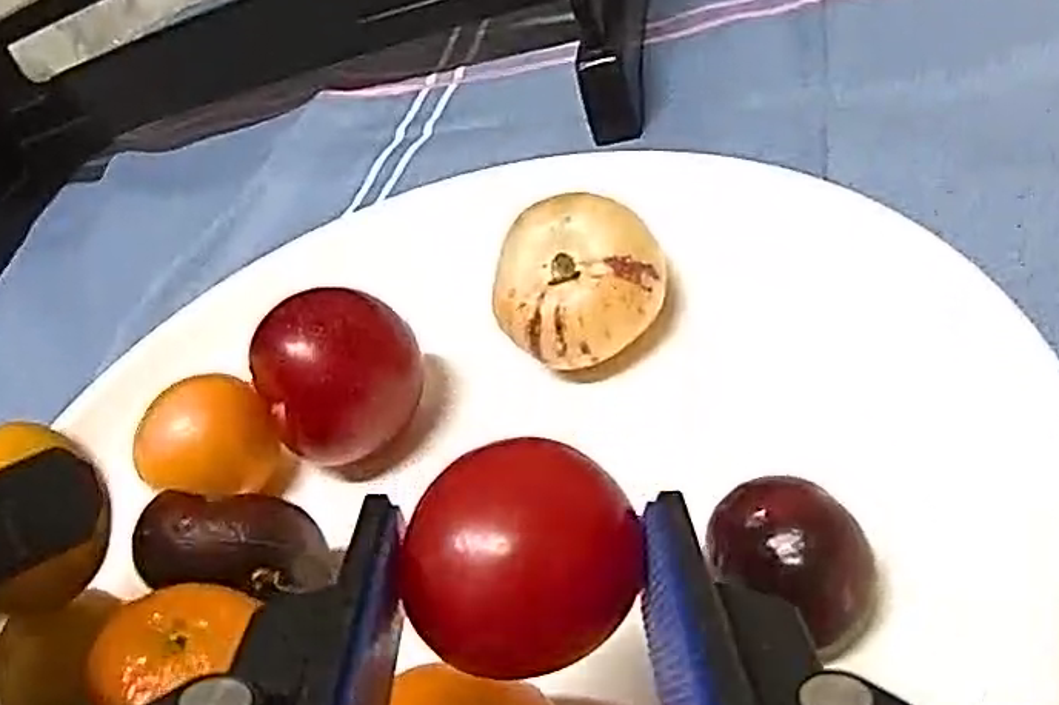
Question: Should a person facing the camera turn left to look at the white plate at (827,342)? Return JSON.
Answer: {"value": "yes"}

Question: If the camera rolled a full turn around its lens axis, which side of the image would the white plate at (827,342) be on, right or left? Return JSON.
Answer: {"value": "right"}

